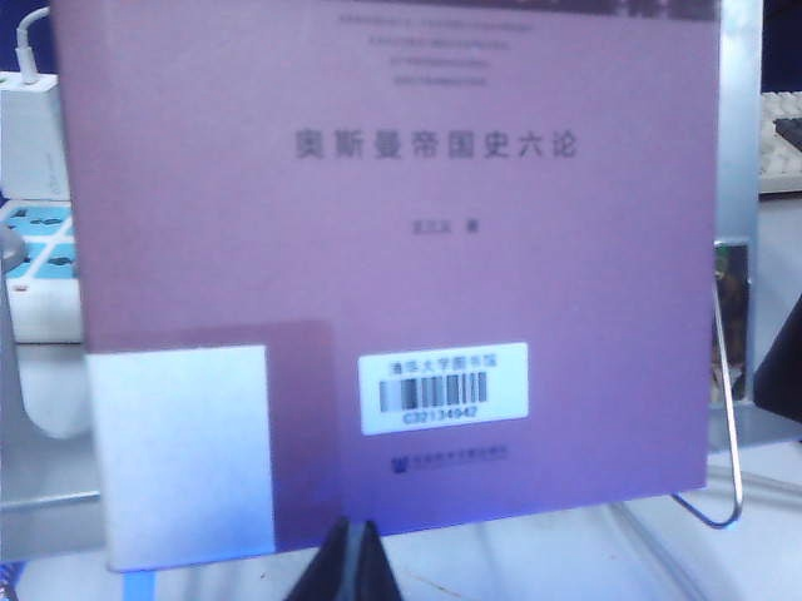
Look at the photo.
To line the hand up with the purple-covered book seen at (396, 238), how far left or right, and how far up or down?
A) right by 0.5 centimeters; up by 3.1 centimeters
B) right by 0.5 centimeters; down by 3.1 centimeters
A
Estimate how far from the lens the purple-covered book seen at (396, 238) is.
A) 12.6 centimeters
B) 6.9 centimeters
A
